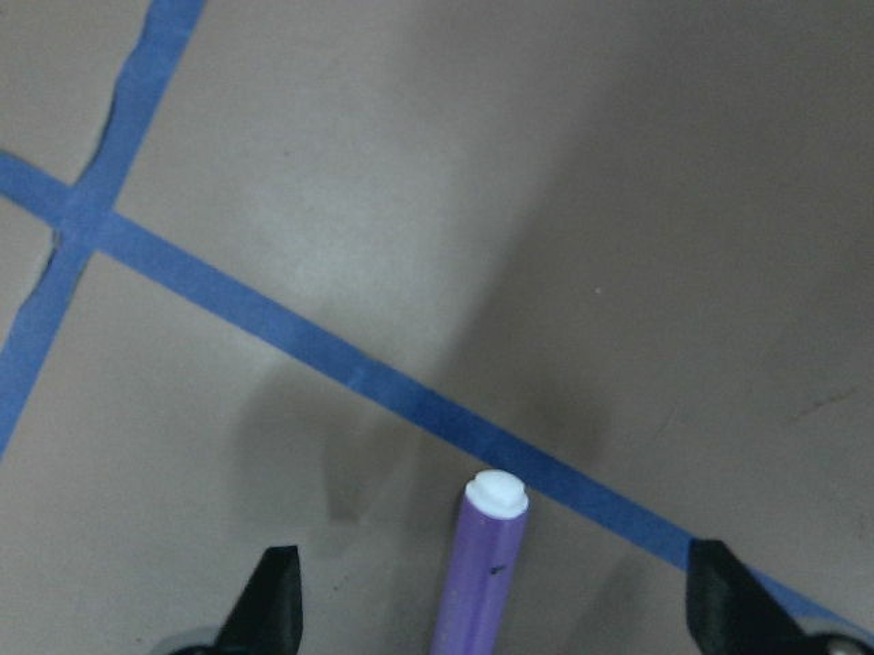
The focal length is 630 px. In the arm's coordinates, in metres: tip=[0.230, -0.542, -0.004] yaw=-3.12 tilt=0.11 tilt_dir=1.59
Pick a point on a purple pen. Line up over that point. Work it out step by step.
Purple pen: pixel (481, 580)
Spot straight below the gripper: (489, 556)
Error right in the image ≈ -0.002 m
Error up in the image ≈ 0.000 m
Image right, in the arm's axes = (cos(yaw), sin(yaw)) = (cos(-3.12), sin(-3.12)) = (-1.000, -0.022)
Image up, in the arm's axes = (-sin(yaw), cos(yaw)) = (0.022, -1.000)
Move = error right * image right + error up * image up = -0.002 * (-1.000, -0.022) + 0.000 * (0.022, -1.000) = (0.002, 0.000) m
Target = tip + move = (0.230, -0.542) + (0.002, 0.000) = (0.232, -0.542) m
Length of the move = sqrt(0.002^2 + 0.000^2) = 0.002 m
Lined up before moving (within 0.02 m)? 0.002 < 0.02, so yes
